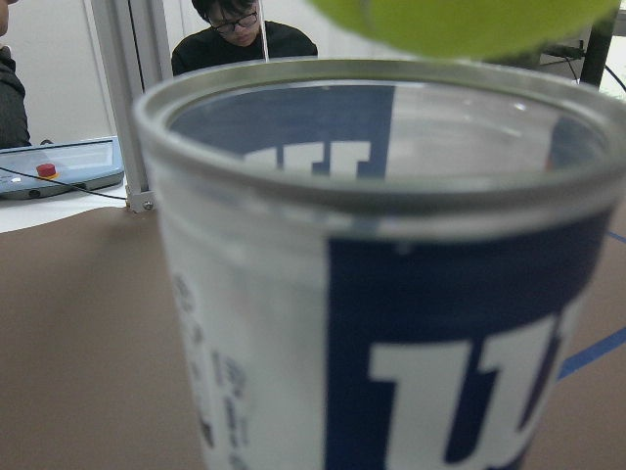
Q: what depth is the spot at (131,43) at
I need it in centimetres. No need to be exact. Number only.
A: 43
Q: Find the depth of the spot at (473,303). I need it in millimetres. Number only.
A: 117
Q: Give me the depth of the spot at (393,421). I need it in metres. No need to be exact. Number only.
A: 0.12
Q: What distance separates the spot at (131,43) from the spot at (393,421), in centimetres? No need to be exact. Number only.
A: 43
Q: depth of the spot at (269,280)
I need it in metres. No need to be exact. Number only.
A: 0.10
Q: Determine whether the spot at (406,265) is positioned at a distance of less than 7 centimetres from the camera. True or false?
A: false
